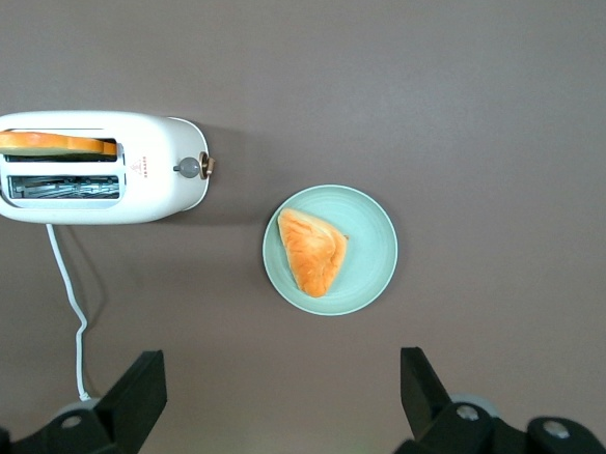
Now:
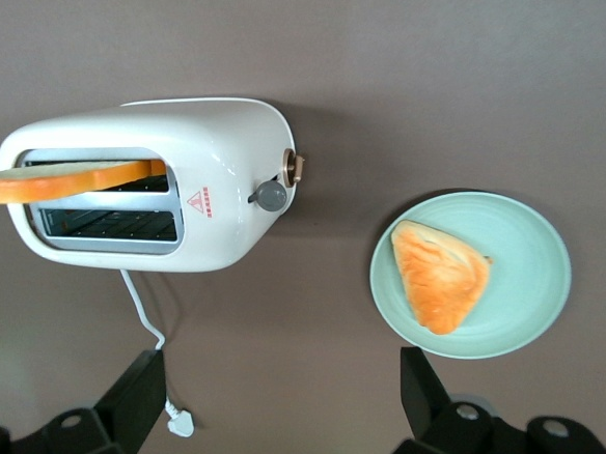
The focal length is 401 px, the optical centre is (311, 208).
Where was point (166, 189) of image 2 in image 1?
[115, 159]
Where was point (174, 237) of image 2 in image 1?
[117, 196]
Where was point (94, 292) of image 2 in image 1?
[21, 284]
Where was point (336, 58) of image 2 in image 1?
[240, 94]
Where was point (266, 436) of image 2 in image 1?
[174, 417]
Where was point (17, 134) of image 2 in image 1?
[1, 118]
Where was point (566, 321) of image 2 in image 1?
[402, 284]
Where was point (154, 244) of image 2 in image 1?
[99, 201]
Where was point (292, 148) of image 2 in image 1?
[206, 152]
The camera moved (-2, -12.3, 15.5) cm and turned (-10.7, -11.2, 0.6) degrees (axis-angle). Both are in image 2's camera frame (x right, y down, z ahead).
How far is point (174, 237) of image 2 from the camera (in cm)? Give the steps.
Same point in image 1: (117, 196)
Lens distortion: small
With the camera's turn undone = (117, 196) rotated by (10.7, 11.2, -0.6) degrees = (203, 125)
Parallax in y = 125 - 237 = -112 px
Pixels from centre = 125 - 208 = -83 px
Depth = (focal length * move down - pixels from centre * move ahead) / parallax = (401 * (-12.3) - (-83) * 15.5) / (-112) = (-4932.3 - (-1286.5)) / (-112) = -3645.8 / (-112) = 32.6 cm
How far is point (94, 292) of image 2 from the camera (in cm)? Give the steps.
Same point in image 1: (21, 284)
Lens distortion: small
With the camera's turn undone = (21, 284) rotated by (10.7, 11.2, -0.6) degrees = (131, 206)
Parallax in y = 206 - 292 = -86 px
Pixels from centre = 206 - 208 = -2 px
Depth = (focal length * move down - pixels from centre * move ahead) / parallax = (401 * (-12.3) - (-2) * 15.5) / (-86) = (-4932.3 - (-31)) / (-86) = -4901.3 / (-86) = 57.0 cm
